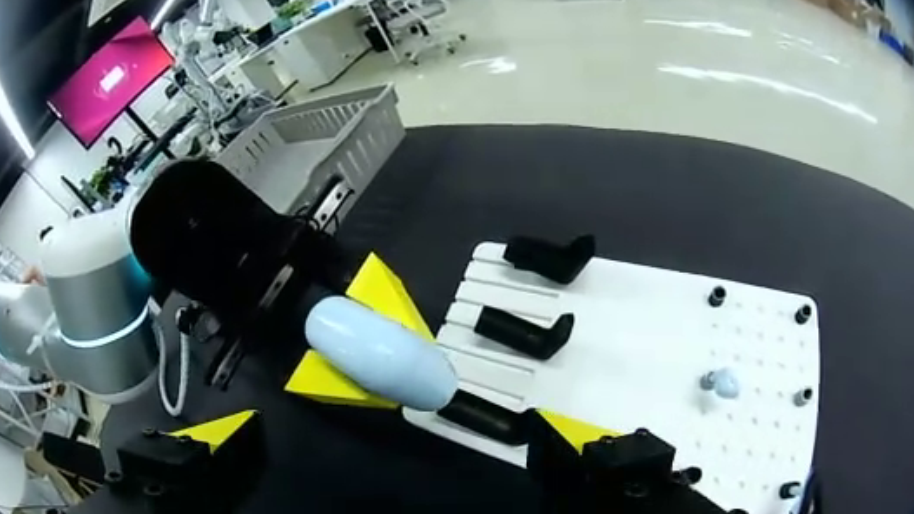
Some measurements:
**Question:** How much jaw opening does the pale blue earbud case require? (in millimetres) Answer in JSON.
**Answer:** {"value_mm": 23}

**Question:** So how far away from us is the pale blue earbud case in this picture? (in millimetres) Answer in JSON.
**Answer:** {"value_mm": 107}

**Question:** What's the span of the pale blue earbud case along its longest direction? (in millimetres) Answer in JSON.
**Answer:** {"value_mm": 54}

